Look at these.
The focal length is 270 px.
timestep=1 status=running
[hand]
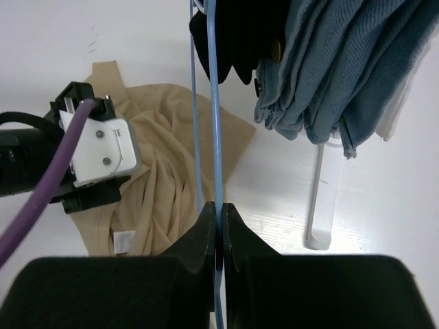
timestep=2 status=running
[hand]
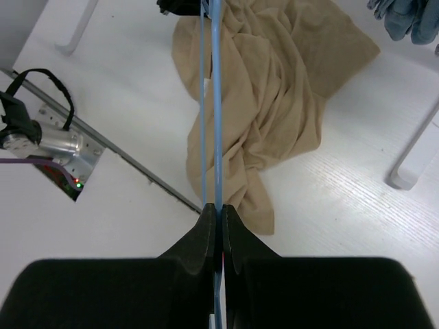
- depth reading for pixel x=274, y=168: 0.44 metres
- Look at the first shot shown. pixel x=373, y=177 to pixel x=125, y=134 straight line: 0.38 metres
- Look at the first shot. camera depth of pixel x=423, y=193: 0.41 metres
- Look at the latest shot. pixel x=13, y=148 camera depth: 0.45 metres
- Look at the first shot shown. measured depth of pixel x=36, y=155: 0.22 metres
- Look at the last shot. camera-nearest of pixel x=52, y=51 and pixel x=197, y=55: pixel x=197, y=55
